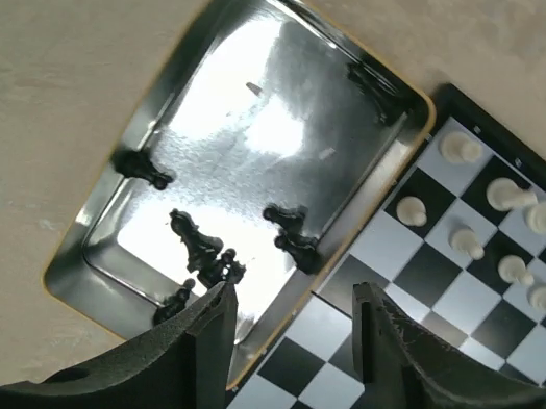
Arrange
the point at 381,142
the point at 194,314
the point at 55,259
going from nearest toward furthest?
the point at 194,314
the point at 55,259
the point at 381,142

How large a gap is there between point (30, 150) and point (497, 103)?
0.889ft

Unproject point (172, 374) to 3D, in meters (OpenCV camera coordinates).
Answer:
(-0.018, 0.031, 0.083)

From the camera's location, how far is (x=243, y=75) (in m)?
0.254

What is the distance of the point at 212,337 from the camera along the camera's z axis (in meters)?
0.111

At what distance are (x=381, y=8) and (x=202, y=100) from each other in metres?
0.112

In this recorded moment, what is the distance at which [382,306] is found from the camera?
11.3cm

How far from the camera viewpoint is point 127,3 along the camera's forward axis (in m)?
0.252

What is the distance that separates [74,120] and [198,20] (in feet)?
0.338

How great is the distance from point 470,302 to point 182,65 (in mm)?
212

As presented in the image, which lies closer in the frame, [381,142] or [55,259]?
[55,259]

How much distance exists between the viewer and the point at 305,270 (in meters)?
0.260

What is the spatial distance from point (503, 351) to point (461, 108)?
0.154 m

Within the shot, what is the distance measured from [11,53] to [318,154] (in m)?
0.175

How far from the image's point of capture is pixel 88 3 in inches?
9.95

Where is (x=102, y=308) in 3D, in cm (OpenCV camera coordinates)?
(-9.0, 5.6, 24.8)

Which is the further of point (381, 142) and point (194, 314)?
point (381, 142)

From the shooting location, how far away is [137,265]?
27.9cm

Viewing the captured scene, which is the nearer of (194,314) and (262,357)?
(194,314)

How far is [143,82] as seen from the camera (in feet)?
0.853

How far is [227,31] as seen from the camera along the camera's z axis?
9.76 inches

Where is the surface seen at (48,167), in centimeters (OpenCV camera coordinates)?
(-12.8, -2.1, 27.3)

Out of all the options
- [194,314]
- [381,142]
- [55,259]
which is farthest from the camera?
[381,142]
